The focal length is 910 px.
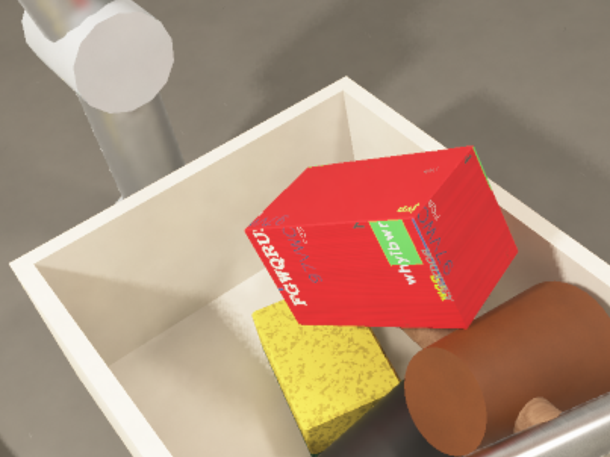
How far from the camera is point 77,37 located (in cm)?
56.1

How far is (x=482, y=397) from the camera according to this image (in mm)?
432

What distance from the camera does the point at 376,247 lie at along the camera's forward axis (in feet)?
1.535

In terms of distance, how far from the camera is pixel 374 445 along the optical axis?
498 mm

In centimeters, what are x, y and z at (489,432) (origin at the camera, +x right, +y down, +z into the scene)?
(9.0, 10.0, 43.7)

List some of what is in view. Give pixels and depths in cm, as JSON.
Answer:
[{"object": "box", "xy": [386, 241], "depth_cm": 46.0}, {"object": "sponge", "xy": [324, 373], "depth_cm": 57.2}]

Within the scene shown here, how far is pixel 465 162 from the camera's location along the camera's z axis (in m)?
0.472

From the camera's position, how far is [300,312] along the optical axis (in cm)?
54.3

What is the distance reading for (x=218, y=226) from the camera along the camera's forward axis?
0.644 m

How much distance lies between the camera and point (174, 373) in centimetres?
64.2
